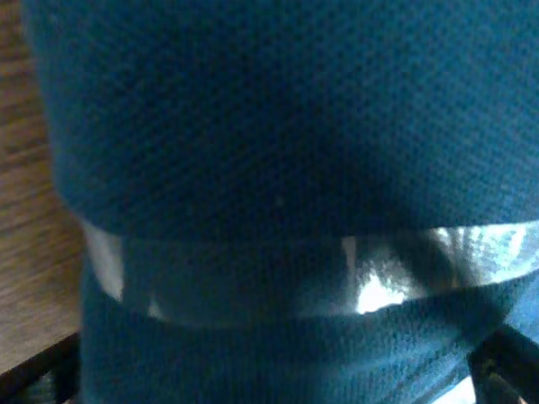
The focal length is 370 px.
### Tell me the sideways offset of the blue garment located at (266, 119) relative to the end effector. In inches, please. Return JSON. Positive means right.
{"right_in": -0.1}

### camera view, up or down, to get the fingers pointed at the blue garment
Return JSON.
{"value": "up"}

